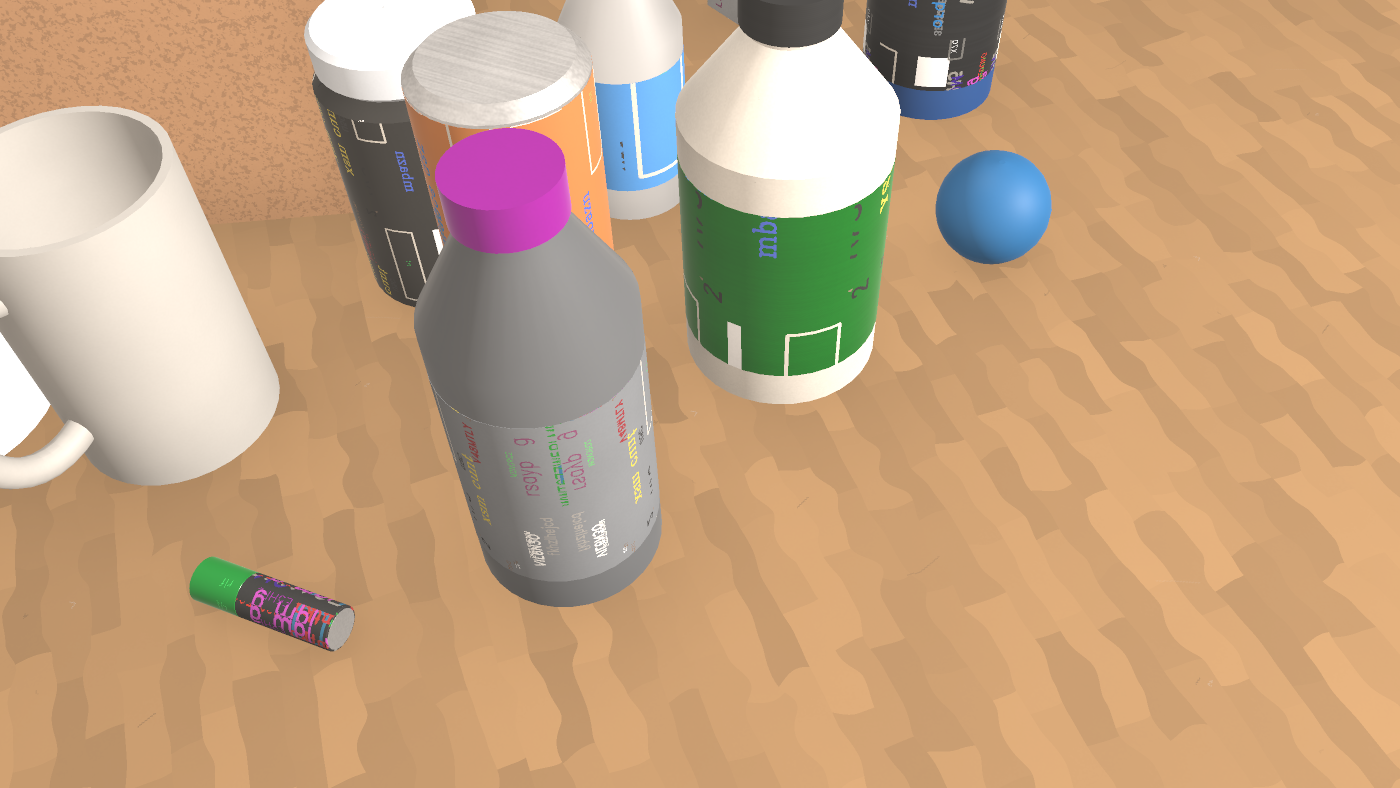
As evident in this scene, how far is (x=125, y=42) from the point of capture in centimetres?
42.1

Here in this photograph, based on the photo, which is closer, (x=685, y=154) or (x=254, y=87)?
(x=685, y=154)

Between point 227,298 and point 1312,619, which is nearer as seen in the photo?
point 1312,619

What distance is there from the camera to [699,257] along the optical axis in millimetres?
380

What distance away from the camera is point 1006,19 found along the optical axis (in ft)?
1.86

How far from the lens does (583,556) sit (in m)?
0.34

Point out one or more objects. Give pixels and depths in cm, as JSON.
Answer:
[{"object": "battery", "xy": [272, 603], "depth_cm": 35.0}]

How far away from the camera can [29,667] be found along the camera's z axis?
354 millimetres

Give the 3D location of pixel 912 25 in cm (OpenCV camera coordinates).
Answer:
(8.8, -15.3, 48.6)

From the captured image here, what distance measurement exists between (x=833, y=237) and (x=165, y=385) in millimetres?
213

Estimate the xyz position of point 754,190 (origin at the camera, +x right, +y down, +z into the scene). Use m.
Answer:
(0.016, -0.059, 0.343)

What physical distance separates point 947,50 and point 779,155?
0.19 metres

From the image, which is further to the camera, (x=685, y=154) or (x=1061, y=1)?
(x=1061, y=1)

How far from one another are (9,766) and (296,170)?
0.24 m

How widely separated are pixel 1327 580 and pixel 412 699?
0.28 m

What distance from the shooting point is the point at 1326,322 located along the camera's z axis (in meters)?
0.43

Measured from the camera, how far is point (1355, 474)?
0.39 meters

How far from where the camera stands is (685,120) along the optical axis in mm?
352
